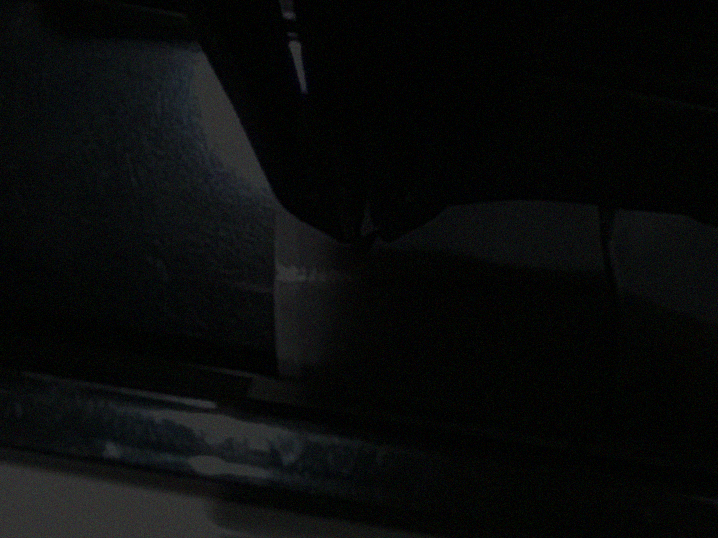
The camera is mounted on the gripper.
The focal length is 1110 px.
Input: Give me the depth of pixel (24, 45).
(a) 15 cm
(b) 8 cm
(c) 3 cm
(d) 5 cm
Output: (a) 15 cm
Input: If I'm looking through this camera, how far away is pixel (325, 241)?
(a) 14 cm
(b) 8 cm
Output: (a) 14 cm
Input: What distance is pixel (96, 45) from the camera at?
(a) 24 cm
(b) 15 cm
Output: (b) 15 cm
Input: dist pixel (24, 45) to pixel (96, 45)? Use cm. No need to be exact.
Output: 1 cm.
